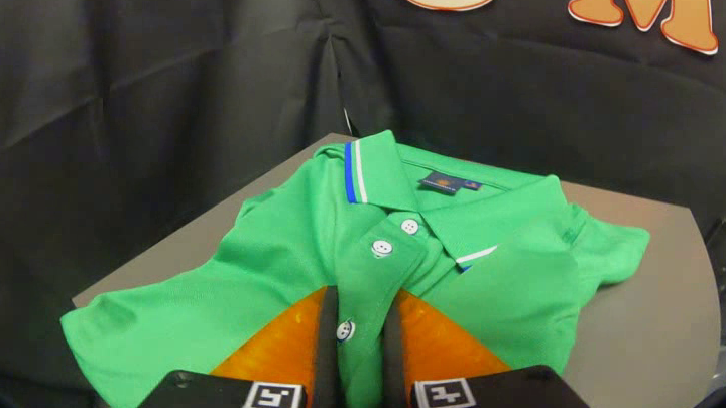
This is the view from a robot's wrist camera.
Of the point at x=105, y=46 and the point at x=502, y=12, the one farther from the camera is the point at x=502, y=12.
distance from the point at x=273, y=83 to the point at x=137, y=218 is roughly 54.2 cm
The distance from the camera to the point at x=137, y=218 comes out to 66.0 cm.
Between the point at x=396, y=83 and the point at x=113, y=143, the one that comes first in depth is the point at x=113, y=143.
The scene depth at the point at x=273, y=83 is 82.0 cm.
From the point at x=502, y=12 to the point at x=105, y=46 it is 89.5 cm.
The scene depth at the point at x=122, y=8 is 42.8 cm.
